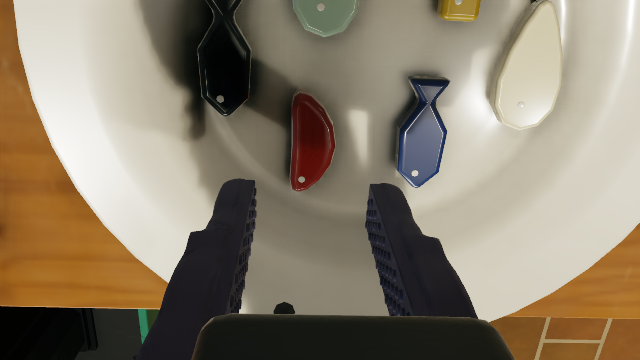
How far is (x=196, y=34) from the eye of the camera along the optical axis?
203mm

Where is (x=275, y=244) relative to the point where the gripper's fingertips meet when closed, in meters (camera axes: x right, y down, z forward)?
(-0.018, 0.023, 0.061)

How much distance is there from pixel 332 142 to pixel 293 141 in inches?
0.69

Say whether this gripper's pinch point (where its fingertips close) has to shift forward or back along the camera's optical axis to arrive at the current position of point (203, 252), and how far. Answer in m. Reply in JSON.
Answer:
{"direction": "back", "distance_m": 0.050}

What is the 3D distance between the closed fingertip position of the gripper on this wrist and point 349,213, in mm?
74

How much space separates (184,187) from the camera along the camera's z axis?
0.703 ft

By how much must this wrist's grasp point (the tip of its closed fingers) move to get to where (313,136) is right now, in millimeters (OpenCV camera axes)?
(0, -27, 44)

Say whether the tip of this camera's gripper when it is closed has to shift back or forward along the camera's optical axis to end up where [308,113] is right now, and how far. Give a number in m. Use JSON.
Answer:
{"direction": "forward", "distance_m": 0.040}

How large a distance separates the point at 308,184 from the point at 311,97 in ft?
0.13

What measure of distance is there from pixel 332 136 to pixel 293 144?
0.02 meters

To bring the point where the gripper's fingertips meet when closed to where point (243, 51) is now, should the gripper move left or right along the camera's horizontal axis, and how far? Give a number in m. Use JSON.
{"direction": "left", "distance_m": 0.028}

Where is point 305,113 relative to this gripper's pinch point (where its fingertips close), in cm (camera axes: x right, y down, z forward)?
(-0.3, -3.7, 4.0)

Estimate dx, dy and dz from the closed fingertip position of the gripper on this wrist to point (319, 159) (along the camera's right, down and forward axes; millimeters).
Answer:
(3, -17, 48)

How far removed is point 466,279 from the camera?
0.773 feet

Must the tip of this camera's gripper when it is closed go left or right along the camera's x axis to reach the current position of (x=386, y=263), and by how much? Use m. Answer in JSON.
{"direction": "right", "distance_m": 0.021}

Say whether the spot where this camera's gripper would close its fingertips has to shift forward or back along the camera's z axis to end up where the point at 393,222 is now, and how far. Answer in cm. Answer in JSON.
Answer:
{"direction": "back", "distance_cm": 2.9}

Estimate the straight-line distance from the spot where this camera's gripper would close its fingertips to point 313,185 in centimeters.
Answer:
6.6

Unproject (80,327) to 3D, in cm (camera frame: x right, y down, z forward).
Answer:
(-40.1, 24.7, 80.3)

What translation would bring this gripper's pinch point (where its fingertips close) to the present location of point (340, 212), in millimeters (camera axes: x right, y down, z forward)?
(13, 8, 71)

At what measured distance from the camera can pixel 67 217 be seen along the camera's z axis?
0.24m
